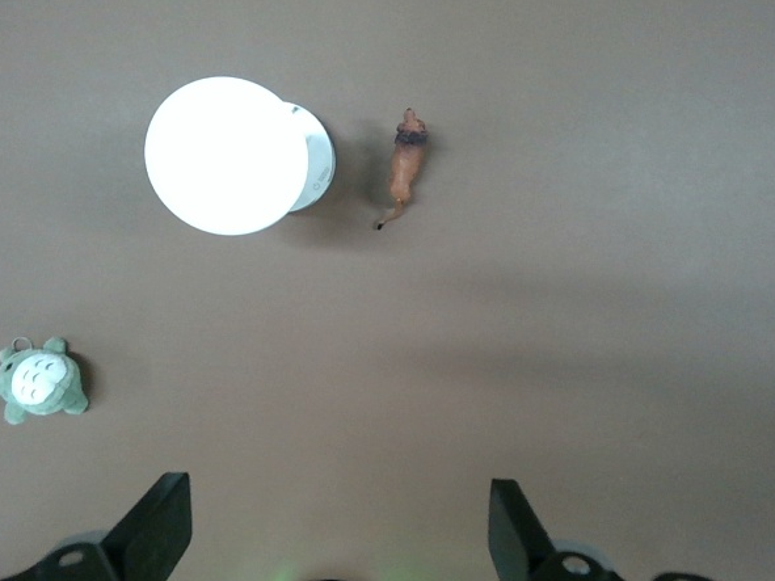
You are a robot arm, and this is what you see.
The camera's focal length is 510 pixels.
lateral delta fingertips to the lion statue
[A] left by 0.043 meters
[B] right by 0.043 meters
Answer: B
